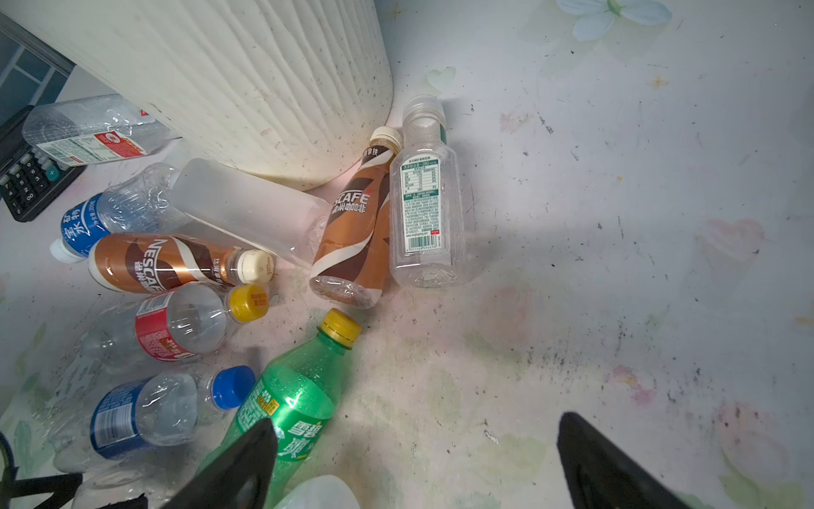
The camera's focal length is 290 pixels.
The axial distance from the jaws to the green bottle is 7.3 cm.
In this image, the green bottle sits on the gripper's left.
